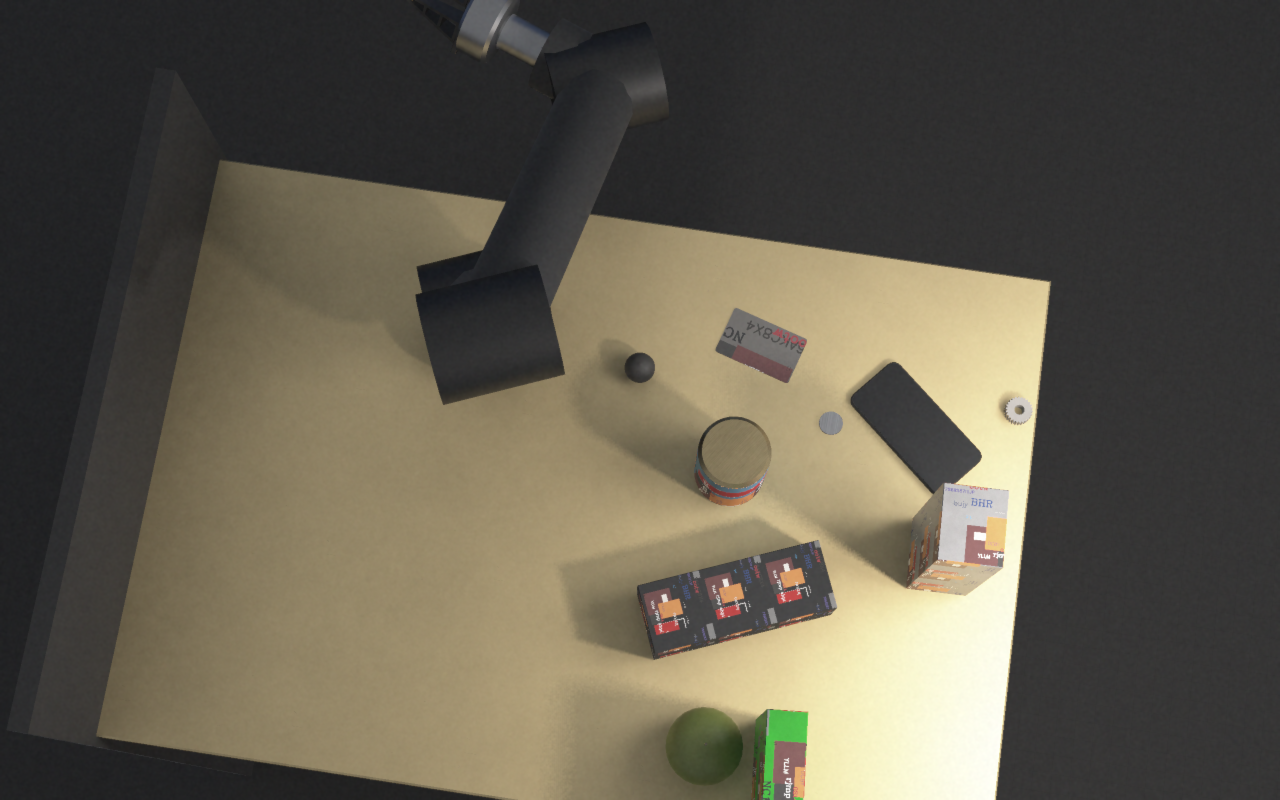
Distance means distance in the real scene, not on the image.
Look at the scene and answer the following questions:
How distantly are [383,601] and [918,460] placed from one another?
1.901 ft

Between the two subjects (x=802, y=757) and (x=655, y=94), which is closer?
(x=802, y=757)

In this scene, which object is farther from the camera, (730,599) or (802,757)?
(730,599)

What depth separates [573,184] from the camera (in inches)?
71.91

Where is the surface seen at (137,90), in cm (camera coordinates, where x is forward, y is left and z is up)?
(299.3, 79.3, 48.8)

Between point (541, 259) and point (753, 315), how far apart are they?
0.368 m

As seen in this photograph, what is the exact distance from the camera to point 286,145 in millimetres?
2974

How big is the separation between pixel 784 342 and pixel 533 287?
439mm

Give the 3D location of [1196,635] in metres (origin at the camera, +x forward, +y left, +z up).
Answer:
(2.809, -0.824, -0.349)

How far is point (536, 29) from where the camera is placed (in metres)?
1.990

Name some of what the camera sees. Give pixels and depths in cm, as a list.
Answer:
- coin (830, 423): 201.6 cm
- can (732, 461): 189.5 cm

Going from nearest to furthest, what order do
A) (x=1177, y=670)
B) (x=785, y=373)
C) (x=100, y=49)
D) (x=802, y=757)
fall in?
(x=802, y=757) → (x=785, y=373) → (x=1177, y=670) → (x=100, y=49)

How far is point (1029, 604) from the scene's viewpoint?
2.818 metres

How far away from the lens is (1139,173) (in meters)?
2.975

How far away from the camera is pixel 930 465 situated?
2.000m

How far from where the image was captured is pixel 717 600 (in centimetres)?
190.7

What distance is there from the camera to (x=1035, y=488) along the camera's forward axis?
285.8 cm

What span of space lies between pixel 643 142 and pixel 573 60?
1.032 metres
